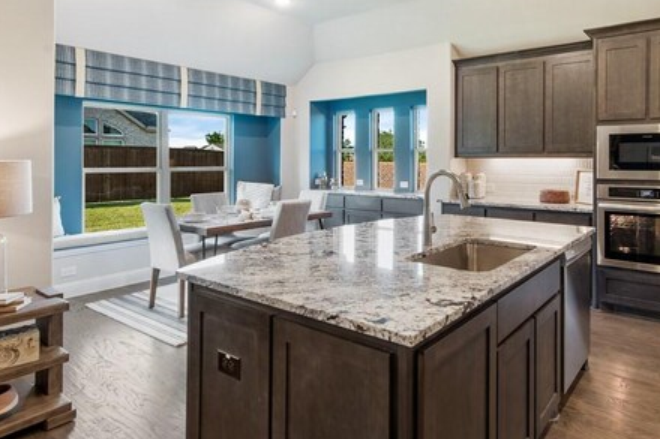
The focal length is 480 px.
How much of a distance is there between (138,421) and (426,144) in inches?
178

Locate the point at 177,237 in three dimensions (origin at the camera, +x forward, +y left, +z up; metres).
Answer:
(4.22, 1.29, -0.15)

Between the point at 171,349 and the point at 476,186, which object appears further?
the point at 476,186

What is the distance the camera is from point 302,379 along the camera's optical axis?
56.5 inches

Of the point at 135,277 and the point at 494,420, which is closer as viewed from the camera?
the point at 494,420

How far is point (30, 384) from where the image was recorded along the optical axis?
288 cm

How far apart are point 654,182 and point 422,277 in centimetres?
321

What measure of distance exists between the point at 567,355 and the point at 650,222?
6.92 feet

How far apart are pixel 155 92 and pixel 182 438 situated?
14.1ft

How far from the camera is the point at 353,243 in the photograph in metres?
2.43

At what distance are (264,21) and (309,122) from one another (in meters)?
1.67

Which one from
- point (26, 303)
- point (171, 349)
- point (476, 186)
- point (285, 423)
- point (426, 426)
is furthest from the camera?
point (476, 186)

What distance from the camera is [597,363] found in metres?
3.16

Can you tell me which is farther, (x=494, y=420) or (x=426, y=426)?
(x=494, y=420)

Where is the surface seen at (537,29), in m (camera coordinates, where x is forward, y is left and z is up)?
(4.78, -2.17, 1.99)

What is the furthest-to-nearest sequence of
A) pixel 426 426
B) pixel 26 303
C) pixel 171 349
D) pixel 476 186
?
1. pixel 476 186
2. pixel 171 349
3. pixel 26 303
4. pixel 426 426

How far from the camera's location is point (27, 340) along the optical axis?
8.35 ft

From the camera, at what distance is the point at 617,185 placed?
3989 millimetres

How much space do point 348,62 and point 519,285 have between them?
533 centimetres

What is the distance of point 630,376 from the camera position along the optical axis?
294cm

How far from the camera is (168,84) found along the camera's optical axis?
578 cm

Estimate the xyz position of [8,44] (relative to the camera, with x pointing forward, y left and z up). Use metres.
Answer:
(2.94, 1.88, 1.03)

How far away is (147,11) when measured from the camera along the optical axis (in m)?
4.97
